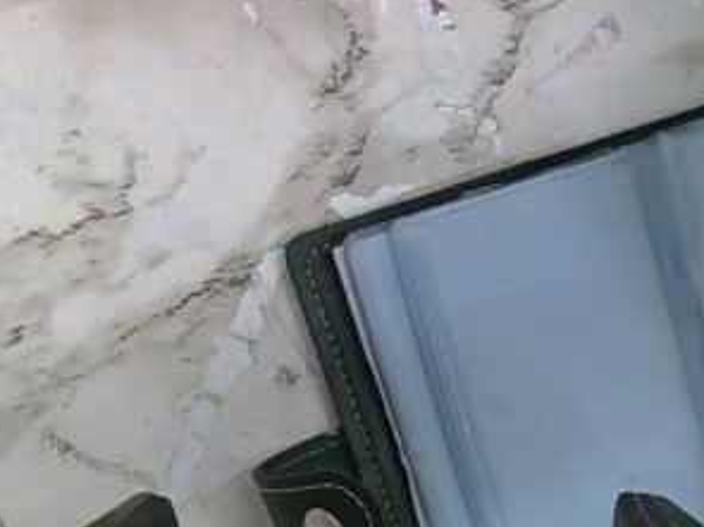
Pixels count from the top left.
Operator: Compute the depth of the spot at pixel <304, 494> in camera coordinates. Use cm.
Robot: Maybe 20.8 cm.
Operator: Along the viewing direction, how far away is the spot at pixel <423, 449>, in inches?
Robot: That's 8.4 in.
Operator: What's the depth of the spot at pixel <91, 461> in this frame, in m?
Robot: It's 0.214 m away.
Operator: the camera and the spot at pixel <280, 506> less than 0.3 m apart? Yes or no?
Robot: Yes
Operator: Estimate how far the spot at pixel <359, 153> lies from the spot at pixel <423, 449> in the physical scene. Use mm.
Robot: It comes to 64 mm.
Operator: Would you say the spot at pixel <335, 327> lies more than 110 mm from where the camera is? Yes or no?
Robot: Yes
